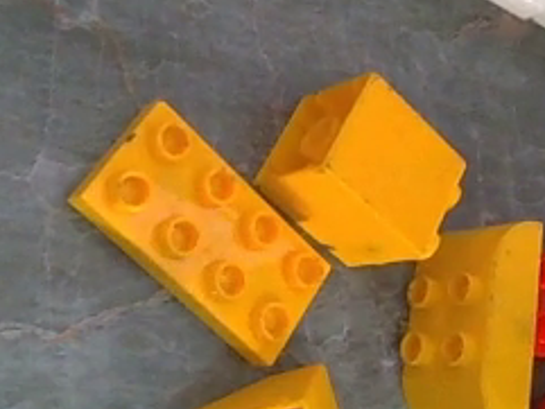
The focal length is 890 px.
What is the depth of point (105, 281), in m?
0.207
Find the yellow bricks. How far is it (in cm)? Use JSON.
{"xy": [209, 233], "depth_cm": 21.5}
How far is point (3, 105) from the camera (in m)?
0.200
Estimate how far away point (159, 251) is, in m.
0.206
